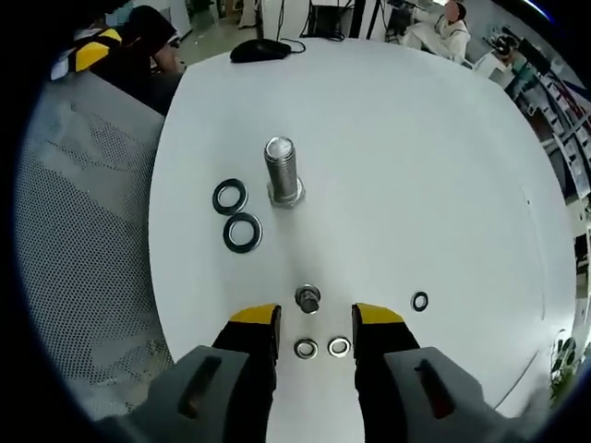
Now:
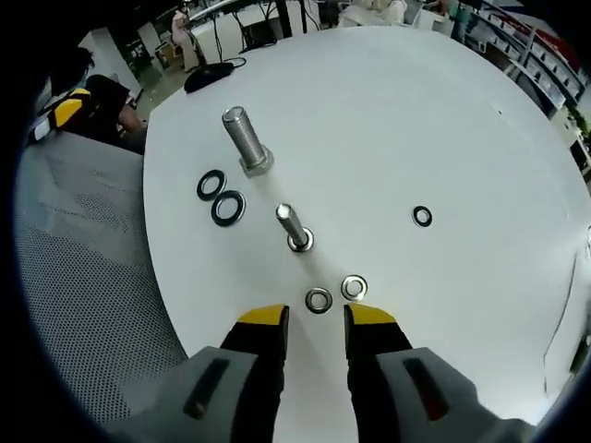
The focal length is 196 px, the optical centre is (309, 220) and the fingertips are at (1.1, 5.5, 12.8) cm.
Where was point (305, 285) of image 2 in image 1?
[299, 333]
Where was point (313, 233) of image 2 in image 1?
[321, 294]
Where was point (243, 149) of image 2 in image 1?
[277, 183]
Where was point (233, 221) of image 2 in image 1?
[244, 250]
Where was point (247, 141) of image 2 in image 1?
[285, 180]
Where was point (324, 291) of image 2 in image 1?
[313, 344]
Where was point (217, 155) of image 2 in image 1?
[243, 161]
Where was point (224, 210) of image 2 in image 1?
[238, 234]
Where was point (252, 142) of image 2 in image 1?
[289, 180]
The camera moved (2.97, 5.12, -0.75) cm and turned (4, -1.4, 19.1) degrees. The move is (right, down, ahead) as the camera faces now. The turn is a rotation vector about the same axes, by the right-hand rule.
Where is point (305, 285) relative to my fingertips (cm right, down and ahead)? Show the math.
Same point in image 1: (299, 333)
Lens distortion: too large to triangulate
Estimated depth ≈ 14.0 cm
Right of the camera ≈ -0.3 cm
Down from the camera ≈ 4.8 cm
Offset = (right, down, depth) - fingertips = (-0.3, 4.8, 14.0) - (1.1, 5.5, 12.8) = (-1.4, -0.7, 1.2) cm
Between the fingers? maybe
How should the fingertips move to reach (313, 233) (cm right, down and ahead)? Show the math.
Same point in image 1: (321, 294)
Lens distortion: small
Corrected for the turn = (321, 294) rotated by (-4, 1.4, -19.1) degrees = (353, 301)
Disparity in y = 301 - 233 = 68 px
Pixels from centre = 301 - 220 = 81 px
Depth = (focal length * move down - pixels from centre * move ahead) / disparity = (196 * 5.12 - 81 * (-0.75)) / 68 = (1003.52 - (-60.75)) / 68 = 1064.27 / 68 = 15.7 cm
Right of the camera = (x - centre x) * depth / focal length = (313 - 309) * 15.7 / 196 = 0.3 cm
Down from the camera = (y - centre y) * depth / focal length = (233 - 220) * 15.7 / 196 = 1.0 cm
Offset = (right, down, depth) - fingertips = (0.3, 1.0, 15.7) - (1.1, 5.5, 12.8) = (-0.8, -4.5, 2.9) cm
Between the fingers? no
